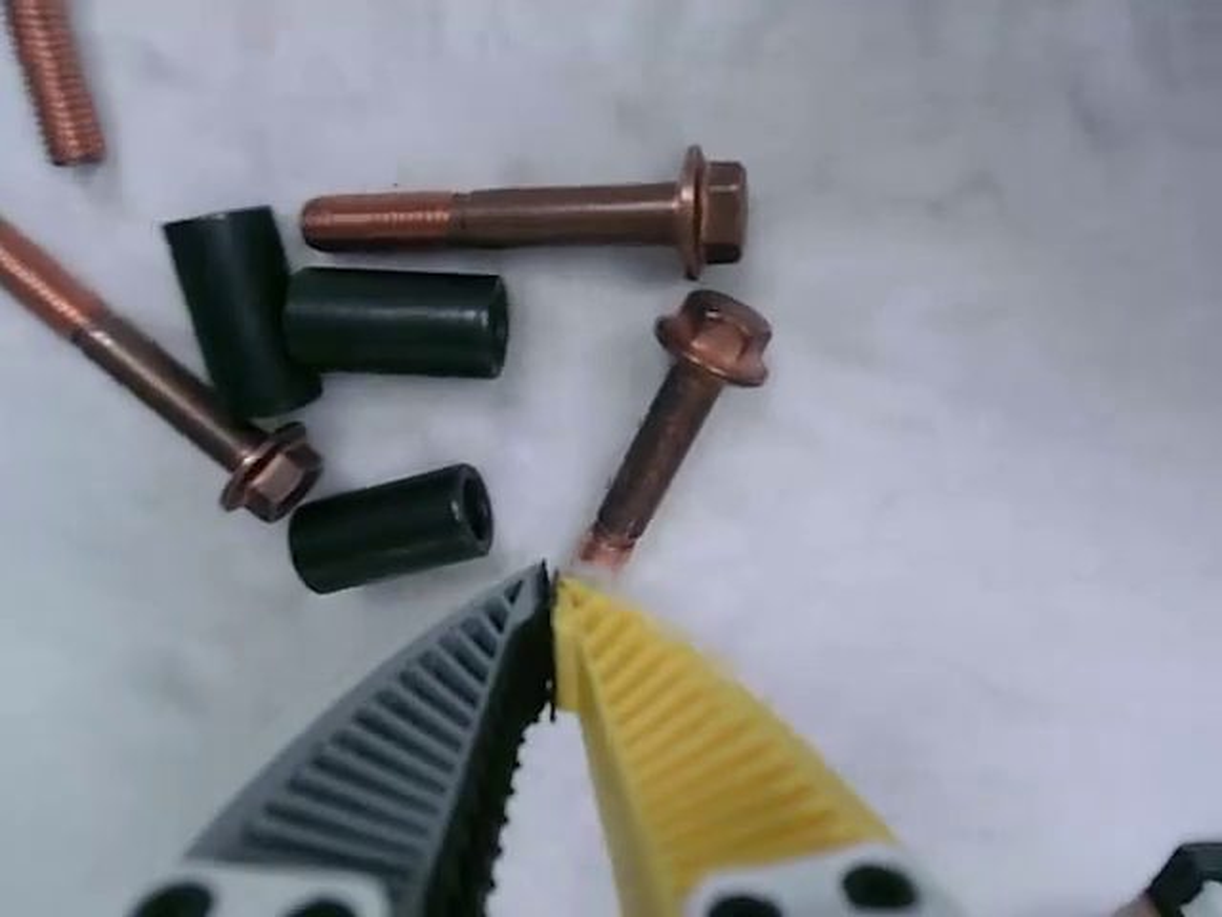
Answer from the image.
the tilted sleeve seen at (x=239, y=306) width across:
1.5 centimeters
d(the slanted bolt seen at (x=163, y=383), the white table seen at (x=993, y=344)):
14.3 centimeters
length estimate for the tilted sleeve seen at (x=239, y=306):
3.3 centimeters
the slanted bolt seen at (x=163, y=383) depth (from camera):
15.1 centimeters
